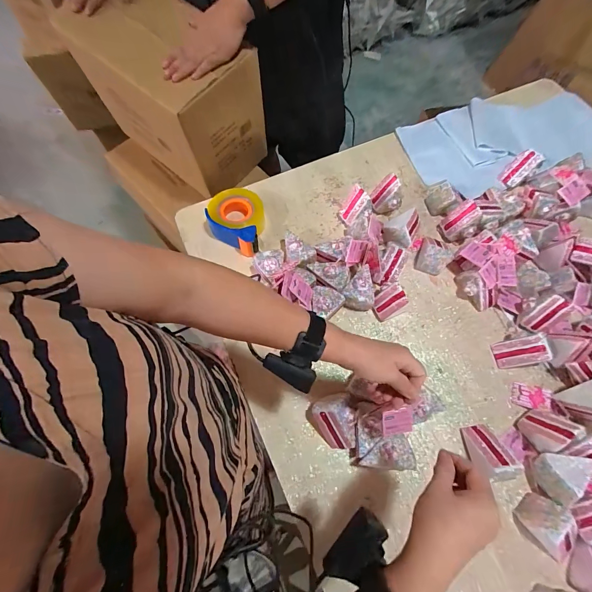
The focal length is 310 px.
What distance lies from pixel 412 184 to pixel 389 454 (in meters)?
0.621

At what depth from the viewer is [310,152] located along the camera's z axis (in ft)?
3.602

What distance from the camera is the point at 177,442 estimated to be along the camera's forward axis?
254mm

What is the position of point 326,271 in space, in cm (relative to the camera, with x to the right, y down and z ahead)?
(6.1, -4.9, 63.4)

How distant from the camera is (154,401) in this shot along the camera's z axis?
238 mm

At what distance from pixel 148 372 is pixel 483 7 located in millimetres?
2813

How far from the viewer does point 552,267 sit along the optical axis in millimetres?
649

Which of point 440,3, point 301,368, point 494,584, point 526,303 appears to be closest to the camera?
point 301,368

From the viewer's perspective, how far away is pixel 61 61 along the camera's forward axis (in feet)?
4.182

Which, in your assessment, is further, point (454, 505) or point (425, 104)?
point (425, 104)

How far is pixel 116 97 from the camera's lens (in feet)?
2.485

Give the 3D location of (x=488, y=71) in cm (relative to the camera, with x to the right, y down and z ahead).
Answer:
(104.5, -121.9, 170.0)

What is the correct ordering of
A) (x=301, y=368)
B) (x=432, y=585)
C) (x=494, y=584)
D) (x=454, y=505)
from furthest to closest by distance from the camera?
(x=494, y=584) → (x=301, y=368) → (x=454, y=505) → (x=432, y=585)

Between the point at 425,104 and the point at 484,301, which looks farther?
the point at 425,104

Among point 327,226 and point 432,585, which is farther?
point 327,226

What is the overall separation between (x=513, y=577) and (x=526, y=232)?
608mm

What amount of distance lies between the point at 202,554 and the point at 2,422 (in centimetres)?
16.8

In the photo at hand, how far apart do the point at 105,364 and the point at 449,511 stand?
33.4 centimetres

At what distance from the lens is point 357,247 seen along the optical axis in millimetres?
632

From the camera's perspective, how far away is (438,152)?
810 mm

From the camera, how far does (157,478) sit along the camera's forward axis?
0.224m

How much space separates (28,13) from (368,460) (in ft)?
6.151

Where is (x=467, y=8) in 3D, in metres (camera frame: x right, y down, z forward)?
(1.047, -1.755, 1.915)
